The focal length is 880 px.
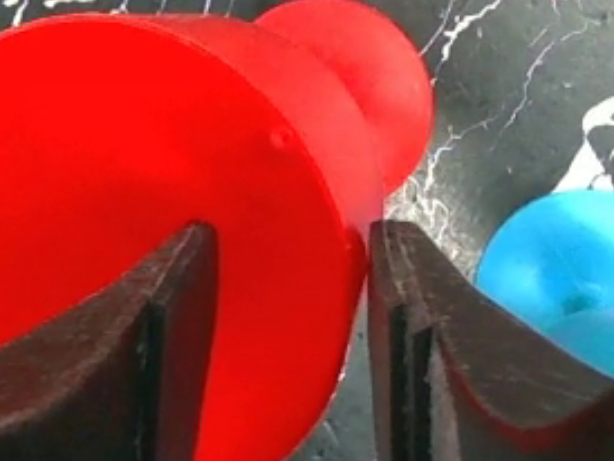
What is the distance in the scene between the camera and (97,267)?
14.3 cm

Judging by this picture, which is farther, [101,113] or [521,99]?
[521,99]

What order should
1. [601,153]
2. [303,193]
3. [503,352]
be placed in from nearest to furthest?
1. [503,352]
2. [303,193]
3. [601,153]

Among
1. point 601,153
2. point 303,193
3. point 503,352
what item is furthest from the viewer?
point 601,153

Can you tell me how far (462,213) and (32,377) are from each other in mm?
230

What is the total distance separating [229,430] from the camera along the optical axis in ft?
0.483

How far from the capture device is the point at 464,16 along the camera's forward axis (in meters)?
0.278

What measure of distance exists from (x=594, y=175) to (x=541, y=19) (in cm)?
5.4

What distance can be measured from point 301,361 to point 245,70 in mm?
45

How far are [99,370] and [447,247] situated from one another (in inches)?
8.99

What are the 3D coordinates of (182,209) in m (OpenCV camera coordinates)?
(-0.019, -0.003, 0.135)

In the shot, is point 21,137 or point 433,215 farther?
point 433,215

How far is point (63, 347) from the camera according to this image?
0.294ft

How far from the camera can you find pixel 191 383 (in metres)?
0.108

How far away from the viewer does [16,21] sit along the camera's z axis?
12.17 inches

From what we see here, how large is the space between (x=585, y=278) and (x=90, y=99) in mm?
188

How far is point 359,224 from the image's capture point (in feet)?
0.446

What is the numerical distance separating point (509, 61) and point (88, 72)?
0.593ft

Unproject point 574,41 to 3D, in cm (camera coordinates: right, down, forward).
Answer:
(8.5, -6.0, 27.4)

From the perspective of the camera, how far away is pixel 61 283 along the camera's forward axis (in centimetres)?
14.5

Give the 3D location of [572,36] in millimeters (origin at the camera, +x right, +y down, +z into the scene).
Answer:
(85, -62, 273)

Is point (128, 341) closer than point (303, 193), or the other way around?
point (128, 341)

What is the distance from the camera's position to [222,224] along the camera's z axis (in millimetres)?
134
